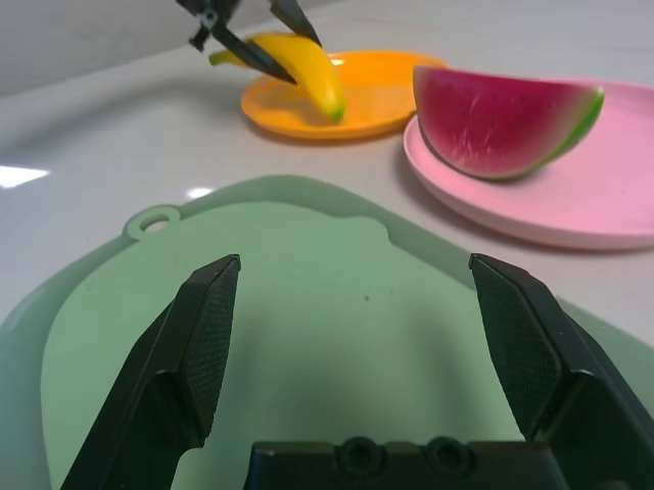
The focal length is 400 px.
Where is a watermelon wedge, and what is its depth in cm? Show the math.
Position in the image: (496, 128)
Edges: (418, 118), (582, 137)
Size in pixels = sqrt((582 - 418)^2 + (137 - 118)^2) = 165 px
Real size: about 10.3 cm
Distance = focal length * real size / size in pixels = 400 * 10.3 / 165 = 25.0 cm
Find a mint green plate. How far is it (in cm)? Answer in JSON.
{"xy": [360, 341], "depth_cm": 16.8}
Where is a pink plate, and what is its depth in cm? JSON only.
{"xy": [589, 199], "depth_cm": 22.9}
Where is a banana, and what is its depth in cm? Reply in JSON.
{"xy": [300, 56], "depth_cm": 33.4}
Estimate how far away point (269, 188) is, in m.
0.276
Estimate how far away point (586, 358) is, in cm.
7.8
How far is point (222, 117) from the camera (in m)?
0.388
